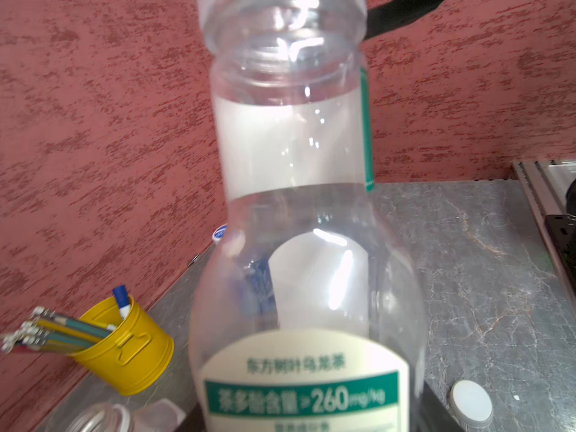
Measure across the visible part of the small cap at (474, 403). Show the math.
Physical size: about 4.3 cm
Edges: (450, 403), (491, 403)
Apparent size = 491 - 450 = 41 px
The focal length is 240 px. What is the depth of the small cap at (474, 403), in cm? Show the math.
Distance from the camera = focal length * physical size / apparent size = 240 * 4.3 / 41 = 25.2 cm
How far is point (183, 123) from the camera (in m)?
0.614
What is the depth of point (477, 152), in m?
0.629
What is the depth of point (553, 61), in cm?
48.4
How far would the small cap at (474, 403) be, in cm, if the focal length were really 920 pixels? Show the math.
Distance from the camera = focal length * physical size / apparent size = 920 * 4.3 / 41 = 96.5 cm
